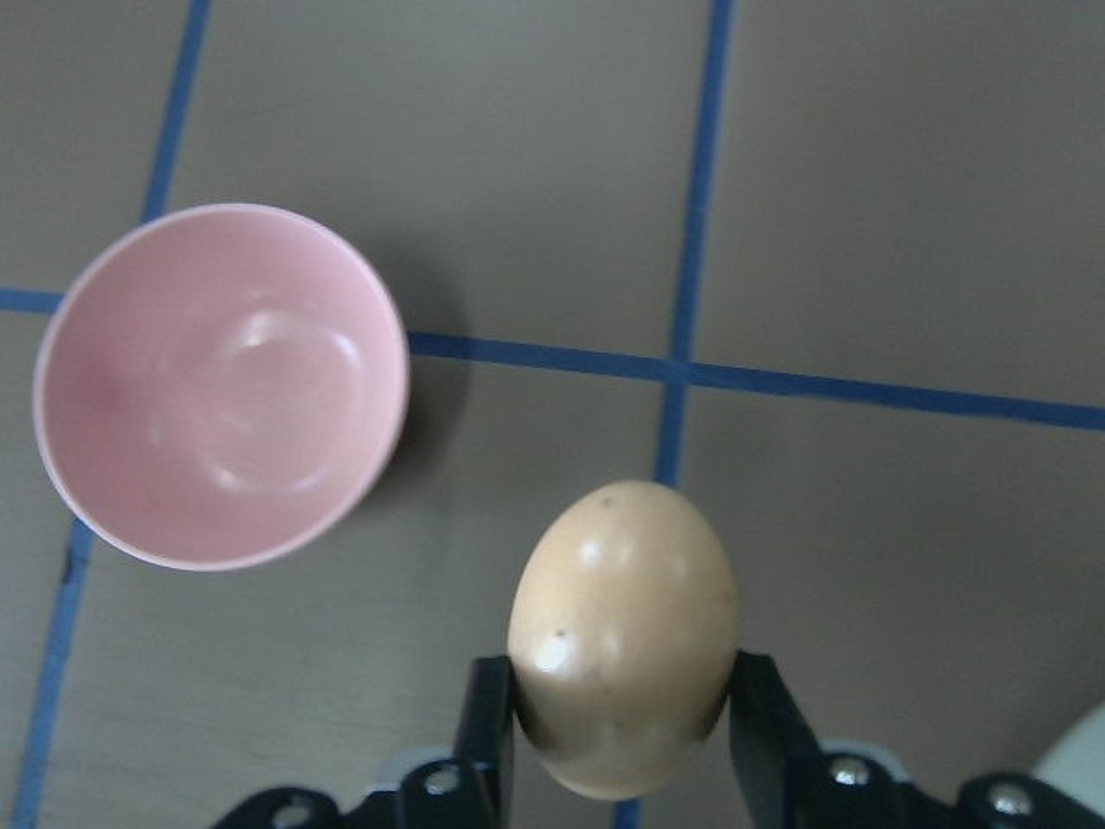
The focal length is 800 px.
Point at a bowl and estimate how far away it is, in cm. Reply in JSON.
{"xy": [225, 363], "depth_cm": 32.0}
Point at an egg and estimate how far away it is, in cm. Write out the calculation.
Pixel: (624, 617)
Edges: (508, 639), (736, 639)
Size in the image = 736 - 508 = 228 px
Actual size ≈ 4.2 cm
Depth = focal length × actual size / size in the image = 800 × 4.2 / 228 = 14.7 cm
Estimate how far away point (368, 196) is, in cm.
34.4
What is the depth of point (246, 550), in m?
0.292
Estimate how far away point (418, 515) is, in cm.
32.5
